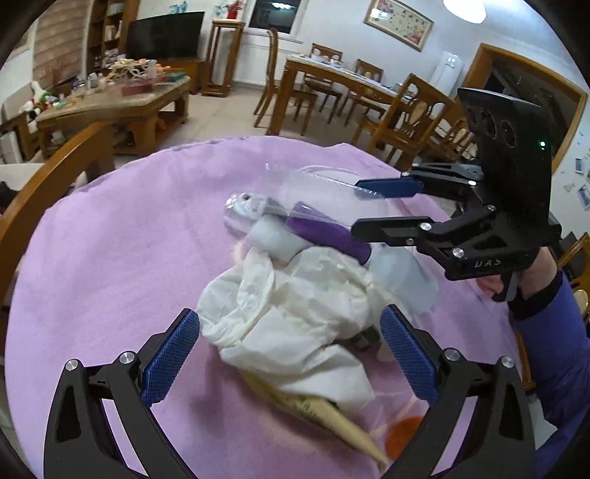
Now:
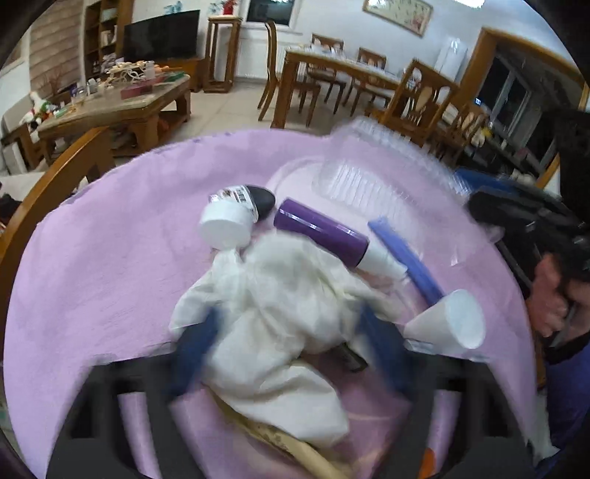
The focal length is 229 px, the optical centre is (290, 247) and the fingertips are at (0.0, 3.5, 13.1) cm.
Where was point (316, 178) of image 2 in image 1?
[324, 184]
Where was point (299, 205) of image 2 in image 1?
[311, 208]
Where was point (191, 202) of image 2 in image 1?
[211, 197]
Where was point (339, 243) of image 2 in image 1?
[349, 245]
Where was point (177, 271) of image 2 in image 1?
[201, 259]
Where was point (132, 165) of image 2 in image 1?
[151, 159]
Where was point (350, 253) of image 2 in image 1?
[358, 254]
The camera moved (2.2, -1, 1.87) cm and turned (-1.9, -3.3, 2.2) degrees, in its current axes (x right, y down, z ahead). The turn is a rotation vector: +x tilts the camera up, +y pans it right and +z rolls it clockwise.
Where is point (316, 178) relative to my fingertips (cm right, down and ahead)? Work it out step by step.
Match in image 1: (324, 184)
Lens distortion: small
Without the rotation = (324, 184) rotated by (1.9, 3.3, -2.2) degrees = (335, 174)
Shift in x = 335 − 316 = 19 px
Pixels from centre = 335 − 290 = 45 px
Depth = (focal length × move right − pixels from centre × move ahead) ÷ shift = (229 × 2.2 − 45 × 1.87) ÷ 19 = (503.8 − 84.15) ÷ 19 = 419.65 ÷ 19 = 22.1 cm
Right of the camera ≈ 2.6 cm
Down from the camera ≈ -6.9 cm
Offset = (right, down, depth) − fingertips = (2.6, -6.9, 22.1) − (0.0, 3.5, 13.1) = (2.6, -10.4, 9.0) cm
Would closing now pinch that exact spot? no
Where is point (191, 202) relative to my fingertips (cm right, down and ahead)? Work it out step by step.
Match in image 1: (211, 197)
Lens distortion: too large to triangulate
Depth ≈ 17.3 cm
Right of the camera ≈ -8.2 cm
Down from the camera ≈ -3.7 cm
Offset = (right, down, depth) − fingertips = (-8.2, -3.7, 17.3) − (0.0, 3.5, 13.1) = (-8.2, -7.2, 4.2) cm
Would closing now pinch that exact spot? no
